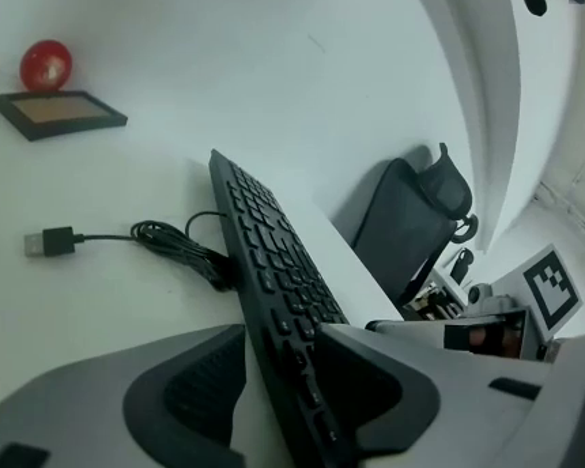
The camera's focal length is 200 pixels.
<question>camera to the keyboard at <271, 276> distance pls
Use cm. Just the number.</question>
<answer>13.9</answer>
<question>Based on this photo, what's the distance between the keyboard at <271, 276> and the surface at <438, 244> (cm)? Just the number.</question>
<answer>94.9</answer>
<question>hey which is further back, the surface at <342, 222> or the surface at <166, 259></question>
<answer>surface at <342, 222></answer>
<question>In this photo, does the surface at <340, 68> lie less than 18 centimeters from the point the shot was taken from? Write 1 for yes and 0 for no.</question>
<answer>0</answer>
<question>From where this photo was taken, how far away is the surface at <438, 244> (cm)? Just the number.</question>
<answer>81.4</answer>
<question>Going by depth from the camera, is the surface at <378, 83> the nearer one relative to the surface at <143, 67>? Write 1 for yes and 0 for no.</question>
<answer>0</answer>
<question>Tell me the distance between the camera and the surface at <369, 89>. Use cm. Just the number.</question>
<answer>40.2</answer>
